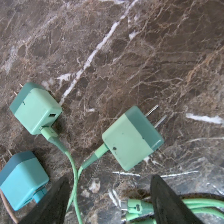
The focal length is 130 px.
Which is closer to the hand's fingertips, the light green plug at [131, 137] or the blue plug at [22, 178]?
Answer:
light green plug
